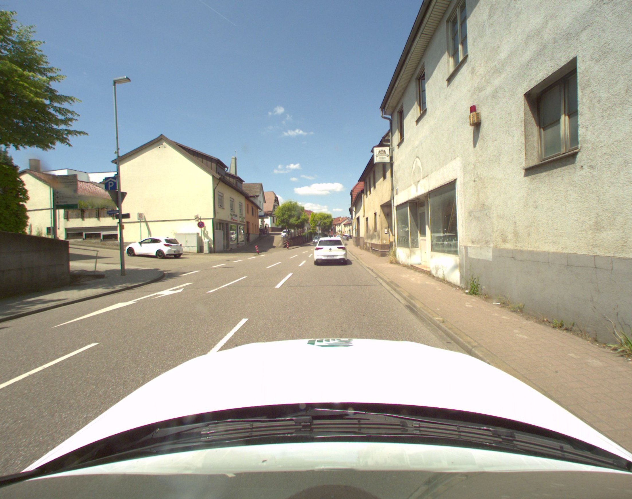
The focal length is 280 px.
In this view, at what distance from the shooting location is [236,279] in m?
9.90

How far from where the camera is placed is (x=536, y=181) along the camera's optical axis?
4.03 metres

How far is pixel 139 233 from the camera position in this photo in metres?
26.1

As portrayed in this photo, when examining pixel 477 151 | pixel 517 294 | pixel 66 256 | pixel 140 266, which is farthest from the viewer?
pixel 140 266

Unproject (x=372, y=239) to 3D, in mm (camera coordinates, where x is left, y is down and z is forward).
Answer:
(-4026, -749, 19719)

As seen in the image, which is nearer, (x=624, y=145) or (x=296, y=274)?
(x=624, y=145)

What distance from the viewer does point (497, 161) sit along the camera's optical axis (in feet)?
16.2

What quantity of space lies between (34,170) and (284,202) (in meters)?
27.8

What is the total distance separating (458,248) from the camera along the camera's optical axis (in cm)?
661

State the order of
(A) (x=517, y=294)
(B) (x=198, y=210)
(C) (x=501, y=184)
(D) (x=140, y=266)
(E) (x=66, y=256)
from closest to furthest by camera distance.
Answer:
(A) (x=517, y=294)
(C) (x=501, y=184)
(E) (x=66, y=256)
(D) (x=140, y=266)
(B) (x=198, y=210)

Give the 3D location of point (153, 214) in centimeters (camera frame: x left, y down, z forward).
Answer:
(1472, -318, 2584)

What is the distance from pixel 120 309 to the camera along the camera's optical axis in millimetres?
6450

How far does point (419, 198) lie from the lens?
10.0 meters

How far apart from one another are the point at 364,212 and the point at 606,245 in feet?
67.1

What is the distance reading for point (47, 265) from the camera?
9.10 m

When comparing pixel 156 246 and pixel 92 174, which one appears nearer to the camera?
pixel 156 246

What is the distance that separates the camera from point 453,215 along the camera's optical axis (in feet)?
23.1

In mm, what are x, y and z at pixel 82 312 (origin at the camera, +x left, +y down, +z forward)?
(5126, 1359, 6441)

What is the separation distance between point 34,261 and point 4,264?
781 mm

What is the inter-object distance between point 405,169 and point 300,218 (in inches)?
1354

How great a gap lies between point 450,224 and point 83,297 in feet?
33.8

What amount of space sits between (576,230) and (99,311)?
866cm

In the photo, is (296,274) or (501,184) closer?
(501,184)
